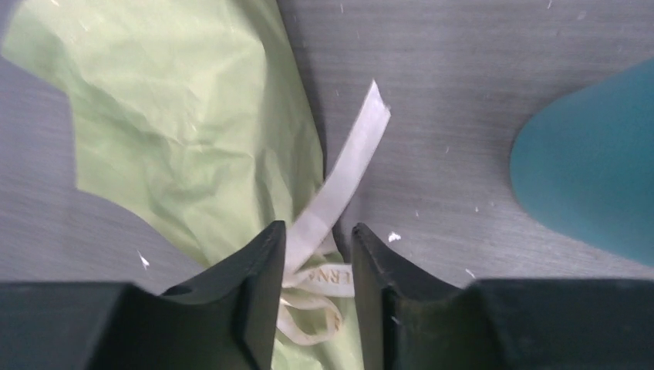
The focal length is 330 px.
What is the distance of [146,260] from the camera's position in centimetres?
37.2

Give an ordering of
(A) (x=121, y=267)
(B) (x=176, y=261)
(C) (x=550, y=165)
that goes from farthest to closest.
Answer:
(A) (x=121, y=267) > (B) (x=176, y=261) > (C) (x=550, y=165)

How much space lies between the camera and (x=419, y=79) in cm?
26.2

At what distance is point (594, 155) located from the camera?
0.407 feet

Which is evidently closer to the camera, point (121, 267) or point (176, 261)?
point (176, 261)

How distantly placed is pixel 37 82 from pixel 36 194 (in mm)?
142

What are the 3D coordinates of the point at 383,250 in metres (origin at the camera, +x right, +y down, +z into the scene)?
(0.019, 0.019, 0.107)

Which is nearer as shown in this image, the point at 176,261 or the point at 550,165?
the point at 550,165

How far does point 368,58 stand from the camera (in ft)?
0.899

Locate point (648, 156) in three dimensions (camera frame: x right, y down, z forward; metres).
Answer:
(0.094, -0.010, 0.095)

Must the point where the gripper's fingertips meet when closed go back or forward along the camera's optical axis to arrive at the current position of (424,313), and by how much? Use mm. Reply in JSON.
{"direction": "back", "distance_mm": 104}

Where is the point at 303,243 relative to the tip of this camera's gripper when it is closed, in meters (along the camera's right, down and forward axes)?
(-0.011, 0.021, 0.095)

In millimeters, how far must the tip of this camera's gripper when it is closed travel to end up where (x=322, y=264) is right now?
109

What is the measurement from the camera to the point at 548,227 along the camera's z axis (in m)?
0.223

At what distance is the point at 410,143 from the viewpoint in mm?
268

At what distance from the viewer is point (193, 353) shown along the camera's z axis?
54 millimetres

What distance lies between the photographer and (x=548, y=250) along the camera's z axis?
241 millimetres

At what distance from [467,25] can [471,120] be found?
7.1 cm

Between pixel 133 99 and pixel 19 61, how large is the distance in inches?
3.86

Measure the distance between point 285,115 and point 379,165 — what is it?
0.297ft

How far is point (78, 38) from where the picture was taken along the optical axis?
207 millimetres

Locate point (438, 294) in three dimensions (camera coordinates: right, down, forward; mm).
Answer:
(25, 23, 73)

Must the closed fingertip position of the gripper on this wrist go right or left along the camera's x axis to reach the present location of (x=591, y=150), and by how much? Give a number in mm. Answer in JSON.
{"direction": "right", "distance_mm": 106}

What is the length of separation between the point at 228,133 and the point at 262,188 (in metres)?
0.043

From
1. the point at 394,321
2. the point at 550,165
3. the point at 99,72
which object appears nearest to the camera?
the point at 394,321

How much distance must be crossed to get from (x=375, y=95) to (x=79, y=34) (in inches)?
8.17
